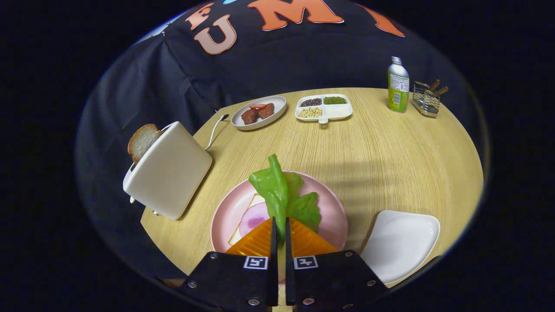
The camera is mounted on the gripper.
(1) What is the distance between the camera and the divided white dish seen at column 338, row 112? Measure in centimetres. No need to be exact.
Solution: 33 cm
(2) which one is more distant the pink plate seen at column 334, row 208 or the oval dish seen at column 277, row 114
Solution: The oval dish
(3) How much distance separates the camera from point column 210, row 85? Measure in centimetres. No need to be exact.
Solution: 78 cm
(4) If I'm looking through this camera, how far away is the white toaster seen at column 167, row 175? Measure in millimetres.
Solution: 228 mm
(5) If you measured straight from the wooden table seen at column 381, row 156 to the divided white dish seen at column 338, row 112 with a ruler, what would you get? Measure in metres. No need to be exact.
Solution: 0.18 m
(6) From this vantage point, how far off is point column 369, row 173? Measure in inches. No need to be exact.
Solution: 8 in
